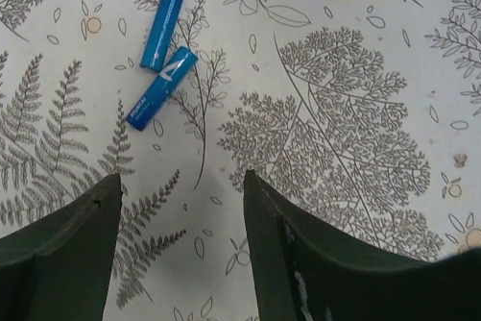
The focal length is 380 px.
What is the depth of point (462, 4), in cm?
16.8
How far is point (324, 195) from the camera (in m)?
0.173
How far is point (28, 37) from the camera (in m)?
0.184
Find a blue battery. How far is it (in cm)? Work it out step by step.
Location: (183, 59)
Edges: (133, 126), (190, 51)
Apparent span = √((190 − 133)² + (126 − 51)²) = 94 px
Actual span ≈ 4.2 cm
Depth = focal length × actual span ÷ apparent span = 380 × 4.2 ÷ 94 = 17.0 cm
